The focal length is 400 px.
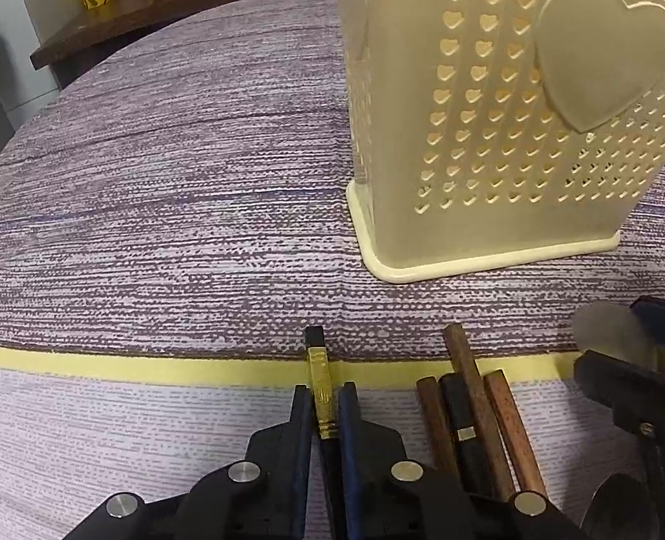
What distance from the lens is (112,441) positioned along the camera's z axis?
118 millimetres

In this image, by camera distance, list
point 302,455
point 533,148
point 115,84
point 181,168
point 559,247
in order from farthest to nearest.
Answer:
1. point 115,84
2. point 181,168
3. point 559,247
4. point 533,148
5. point 302,455

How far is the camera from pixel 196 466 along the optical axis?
113 mm

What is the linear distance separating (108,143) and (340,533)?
266mm

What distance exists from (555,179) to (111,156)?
0.25 m

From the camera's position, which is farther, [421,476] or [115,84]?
[115,84]

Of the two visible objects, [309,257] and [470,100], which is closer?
[470,100]

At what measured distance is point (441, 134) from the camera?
10.1 cm

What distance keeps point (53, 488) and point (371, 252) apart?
0.517ft

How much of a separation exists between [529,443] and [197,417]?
0.11 meters

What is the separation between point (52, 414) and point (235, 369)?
0.08 meters

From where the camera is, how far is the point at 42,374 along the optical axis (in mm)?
134

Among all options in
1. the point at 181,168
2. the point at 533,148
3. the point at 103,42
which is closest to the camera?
the point at 533,148

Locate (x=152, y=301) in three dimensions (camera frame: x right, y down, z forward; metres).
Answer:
(-0.075, 0.012, 0.154)

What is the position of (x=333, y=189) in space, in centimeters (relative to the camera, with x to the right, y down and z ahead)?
(0.1, -3.8, 18.7)

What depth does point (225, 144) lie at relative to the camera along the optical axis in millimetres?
215

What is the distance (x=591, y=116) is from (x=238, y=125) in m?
0.19

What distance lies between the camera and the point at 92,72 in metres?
0.33

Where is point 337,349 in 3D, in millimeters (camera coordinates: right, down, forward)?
(2, 28, 137)

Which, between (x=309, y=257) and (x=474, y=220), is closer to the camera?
(x=474, y=220)

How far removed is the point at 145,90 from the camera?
277 mm

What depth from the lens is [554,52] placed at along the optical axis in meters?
0.08

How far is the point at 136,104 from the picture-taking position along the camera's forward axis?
26.3cm
